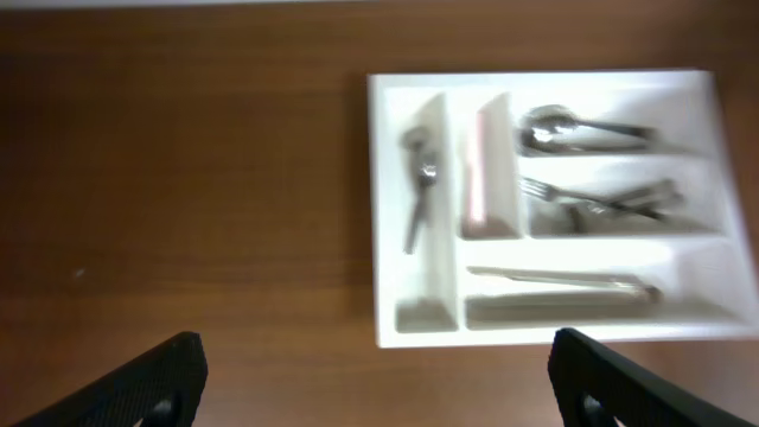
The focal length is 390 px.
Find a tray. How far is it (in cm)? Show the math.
Location: (499, 230)
Edges: (372, 211), (737, 201)
Size in the image = √((737 − 372)² + (211 − 201)²) = 365 px
Actual size ≈ 44.6 cm
Distance = focal length × actual size ÷ size in the image = 390 × 44.6 ÷ 365 = 47.7 cm
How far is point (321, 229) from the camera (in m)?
0.497
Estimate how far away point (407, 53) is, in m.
0.555
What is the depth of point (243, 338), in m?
0.467
